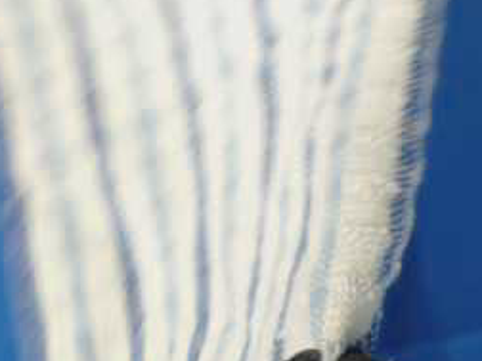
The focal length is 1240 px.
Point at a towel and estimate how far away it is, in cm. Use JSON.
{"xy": [209, 132], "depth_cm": 29.6}
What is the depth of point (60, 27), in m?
0.32
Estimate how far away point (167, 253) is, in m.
0.29
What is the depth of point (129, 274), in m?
0.29
